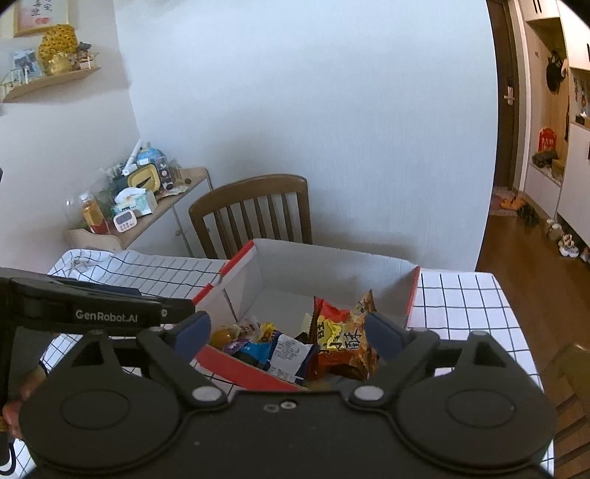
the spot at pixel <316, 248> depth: 416 mm
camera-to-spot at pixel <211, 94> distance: 976 mm
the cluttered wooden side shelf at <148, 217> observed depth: 872 mm
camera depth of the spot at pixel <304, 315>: 448 mm
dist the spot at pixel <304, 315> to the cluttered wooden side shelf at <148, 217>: 708 mm
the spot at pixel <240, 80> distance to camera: 921 mm
